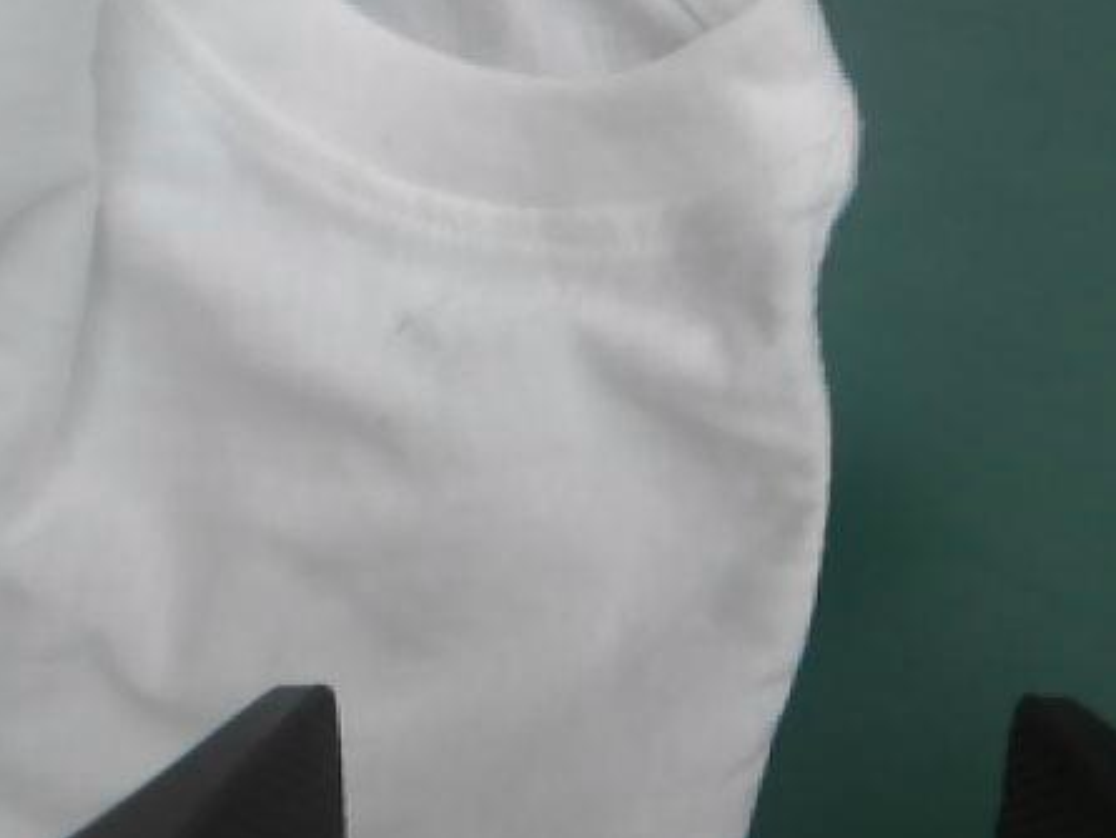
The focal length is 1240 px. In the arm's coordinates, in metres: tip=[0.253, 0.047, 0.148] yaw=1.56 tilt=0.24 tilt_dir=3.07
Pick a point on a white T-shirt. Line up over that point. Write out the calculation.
White T-shirt: at (342, 272)
Where the gripper would land: (660, 605)
Error right in the image ≈ -0.049 m
Error up in the image ≈ 0.050 m
Image right, in the arm's axes = (cos(yaw), sin(yaw)) = (cos(1.56), sin(1.56)) = (0.011, 1.000)
Image up, in the arm's axes = (-sin(yaw), cos(yaw)) = (-1.000, 0.011)
Move = error right × image right + error up × image up = -0.049 × (0.011, 1.000) + 0.050 × (-1.000, 0.011) = (-0.051, -0.048) m
New position = tip + move = (0.253, 0.047) + (-0.051, -0.048) = (0.202, -0.001) m
Distance to move = √((-0.051)² + (-0.048)²) = 0.070 m
Lined up to begin with (within 0.02 m)? 0.070 ≥ 0.02, so no
